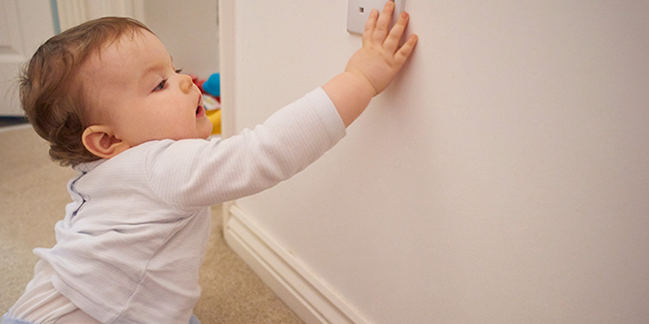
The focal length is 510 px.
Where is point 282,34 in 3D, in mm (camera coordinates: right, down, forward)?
(-66, -204, 810)

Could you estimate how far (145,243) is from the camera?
64 centimetres

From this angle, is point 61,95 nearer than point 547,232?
No

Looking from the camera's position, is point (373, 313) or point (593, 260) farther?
point (373, 313)

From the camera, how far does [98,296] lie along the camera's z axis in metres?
0.64

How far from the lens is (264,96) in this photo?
90 centimetres

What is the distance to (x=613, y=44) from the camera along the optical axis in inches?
17.1

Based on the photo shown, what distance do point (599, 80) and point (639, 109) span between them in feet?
0.13

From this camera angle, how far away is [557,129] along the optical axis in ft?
1.61

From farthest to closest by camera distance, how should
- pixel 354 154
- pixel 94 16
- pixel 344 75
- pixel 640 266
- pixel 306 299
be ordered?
pixel 94 16, pixel 306 299, pixel 354 154, pixel 344 75, pixel 640 266

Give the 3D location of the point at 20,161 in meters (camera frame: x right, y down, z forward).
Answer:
(-0.88, 0.00, 1.47)

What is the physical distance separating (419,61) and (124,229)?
1.37 ft

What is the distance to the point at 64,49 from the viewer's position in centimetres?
63

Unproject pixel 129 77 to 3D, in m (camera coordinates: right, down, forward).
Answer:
(-0.24, -0.11, 0.63)

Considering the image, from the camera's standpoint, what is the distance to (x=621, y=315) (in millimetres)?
488

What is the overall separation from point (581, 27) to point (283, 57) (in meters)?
0.48

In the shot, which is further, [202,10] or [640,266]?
[202,10]

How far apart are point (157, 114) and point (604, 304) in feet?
1.77

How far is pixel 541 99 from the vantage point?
0.50 m

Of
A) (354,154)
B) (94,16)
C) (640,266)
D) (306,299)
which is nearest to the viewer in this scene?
(640,266)

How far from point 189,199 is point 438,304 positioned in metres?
0.35

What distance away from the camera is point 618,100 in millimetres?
443

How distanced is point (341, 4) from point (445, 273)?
380 millimetres
